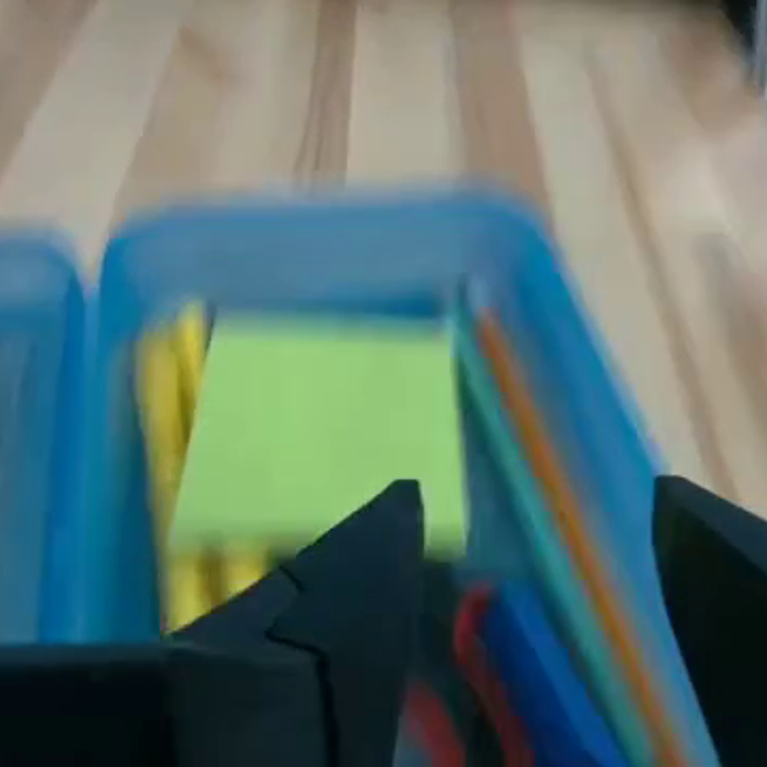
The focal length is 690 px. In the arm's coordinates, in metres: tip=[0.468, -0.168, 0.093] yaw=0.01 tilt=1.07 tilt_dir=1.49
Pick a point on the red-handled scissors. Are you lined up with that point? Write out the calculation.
Red-handled scissors: pixel (465, 627)
Where the gripper would land if lowered straight down: (462, 675)
Gap right in the picture ≈ 0.000 m
Gap up in the picture ≈ 0.012 m
Picture right, in the arm's axes = (cos(yaw), sin(yaw)) = (cos(0.01), sin(0.01)) = (1.000, 0.010)
Picture up, in the arm's axes = (-sin(yaw), cos(yaw)) = (-0.010, 1.000)
Move = gap right × picture right + gap up × picture up = 0.000 × (1.000, 0.010) + 0.012 × (-0.010, 1.000) = (0.000, 0.012) m
New position = tip + move = (0.468, -0.168) + (0.000, 0.012) = (0.468, -0.156) m
Length of the move = √(0.000² + 0.012²) = 0.012 m
Lined up (within 0.02 m)? 0.012 < 0.02, so yes
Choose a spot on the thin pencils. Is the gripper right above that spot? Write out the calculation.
Thin pencils: pixel (518, 461)
Where the gripper would land if lowered straight down: (462, 675)
Gap right in the picture ≈ 0.017 m
Gap up in the picture ≈ 0.066 m
Picture right, in the arm's axes = (cos(yaw), sin(yaw)) = (cos(0.01), sin(0.01)) = (1.000, 0.010)
Picture up, in the arm's axes = (-sin(yaw), cos(yaw)) = (-0.010, 1.000)
Move = gap right × picture right + gap up × picture up = 0.017 × (1.000, 0.010) + 0.066 × (-0.010, 1.000) = (0.016, 0.066) m
New position = tip + move = (0.468, -0.168) + (0.016, 0.066) = (0.484, -0.102) m
Length of the move = √(0.016² + 0.066²) = 0.068 m
Lined up (within 0.02 m)? 0.068 ≥ 0.02, so no
